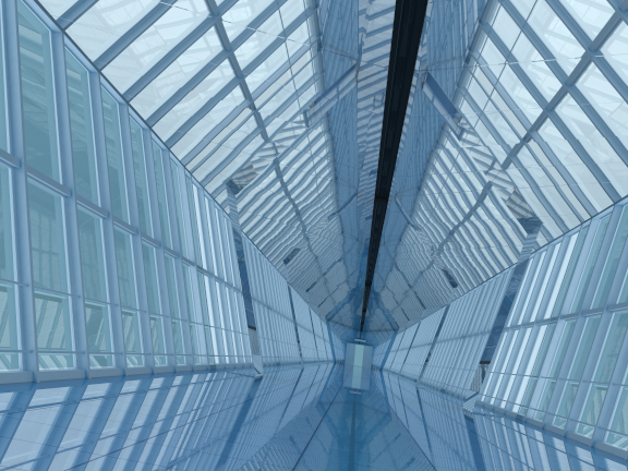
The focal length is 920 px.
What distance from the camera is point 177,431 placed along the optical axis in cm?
752

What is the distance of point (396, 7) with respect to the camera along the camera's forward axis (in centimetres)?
810

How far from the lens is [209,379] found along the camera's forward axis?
669 inches

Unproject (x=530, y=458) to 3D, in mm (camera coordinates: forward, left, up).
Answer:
(10928, -2255, -2253)

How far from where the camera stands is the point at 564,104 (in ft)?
37.2

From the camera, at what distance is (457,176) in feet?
51.5

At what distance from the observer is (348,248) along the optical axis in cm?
2784

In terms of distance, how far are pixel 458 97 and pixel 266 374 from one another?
15736mm

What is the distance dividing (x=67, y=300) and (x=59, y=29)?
15.8 m

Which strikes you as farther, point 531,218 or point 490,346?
point 490,346

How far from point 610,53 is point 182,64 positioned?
18.1ft

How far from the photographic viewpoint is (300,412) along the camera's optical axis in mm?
12181

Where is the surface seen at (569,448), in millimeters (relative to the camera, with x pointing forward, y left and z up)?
(14068, -3434, -2759)

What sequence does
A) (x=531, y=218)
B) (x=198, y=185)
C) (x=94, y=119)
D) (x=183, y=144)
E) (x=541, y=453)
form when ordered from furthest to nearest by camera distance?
(x=198, y=185) > (x=531, y=218) > (x=183, y=144) > (x=94, y=119) > (x=541, y=453)

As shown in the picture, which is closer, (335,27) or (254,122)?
(335,27)

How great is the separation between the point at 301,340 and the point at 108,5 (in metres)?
50.7

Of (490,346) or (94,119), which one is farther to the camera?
(490,346)

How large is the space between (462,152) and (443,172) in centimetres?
157

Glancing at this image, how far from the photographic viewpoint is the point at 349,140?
1348 centimetres

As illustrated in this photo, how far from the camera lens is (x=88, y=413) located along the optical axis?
7692 mm

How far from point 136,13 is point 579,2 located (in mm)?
5093

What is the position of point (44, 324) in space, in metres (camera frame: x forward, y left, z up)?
(26.94, 7.68, -2.48)

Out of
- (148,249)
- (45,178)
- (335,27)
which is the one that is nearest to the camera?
(335,27)
